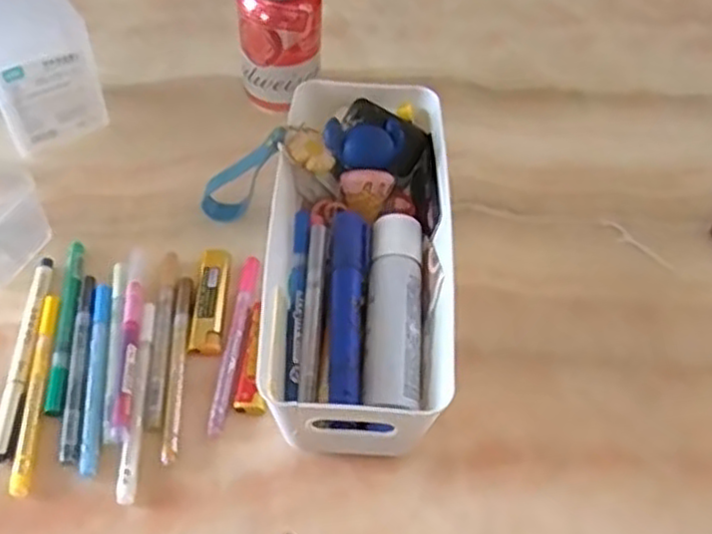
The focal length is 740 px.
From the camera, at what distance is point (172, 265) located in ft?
1.682

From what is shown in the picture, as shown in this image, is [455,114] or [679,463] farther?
[455,114]

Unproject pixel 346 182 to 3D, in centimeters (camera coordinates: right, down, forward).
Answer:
(-0.6, -5.5, 48.0)

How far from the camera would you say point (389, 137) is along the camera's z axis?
497 mm

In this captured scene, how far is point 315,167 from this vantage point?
0.480 meters

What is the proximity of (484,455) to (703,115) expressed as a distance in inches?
16.04

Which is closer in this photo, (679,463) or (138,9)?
(679,463)

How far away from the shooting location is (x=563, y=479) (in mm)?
439

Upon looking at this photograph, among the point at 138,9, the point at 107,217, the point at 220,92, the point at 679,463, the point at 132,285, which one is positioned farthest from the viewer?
the point at 138,9

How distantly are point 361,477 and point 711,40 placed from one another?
1.911 ft

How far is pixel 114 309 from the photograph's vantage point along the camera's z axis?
19.02 inches

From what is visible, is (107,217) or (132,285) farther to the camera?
(107,217)

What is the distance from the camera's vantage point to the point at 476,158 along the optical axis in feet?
2.004

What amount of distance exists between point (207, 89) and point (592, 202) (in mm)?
325

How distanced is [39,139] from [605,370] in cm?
44.9

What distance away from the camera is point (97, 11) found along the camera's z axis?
687 millimetres

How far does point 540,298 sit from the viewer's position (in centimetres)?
52.3

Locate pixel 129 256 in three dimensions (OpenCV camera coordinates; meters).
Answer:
(-0.156, -0.007, 0.511)

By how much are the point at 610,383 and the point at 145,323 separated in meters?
0.302

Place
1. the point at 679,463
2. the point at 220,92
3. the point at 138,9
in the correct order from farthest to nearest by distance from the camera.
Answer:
1. the point at 138,9
2. the point at 220,92
3. the point at 679,463

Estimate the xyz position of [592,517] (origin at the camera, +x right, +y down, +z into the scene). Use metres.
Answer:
(0.136, 0.145, 0.427)

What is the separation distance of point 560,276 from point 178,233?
0.279 m

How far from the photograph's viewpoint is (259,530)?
411 mm
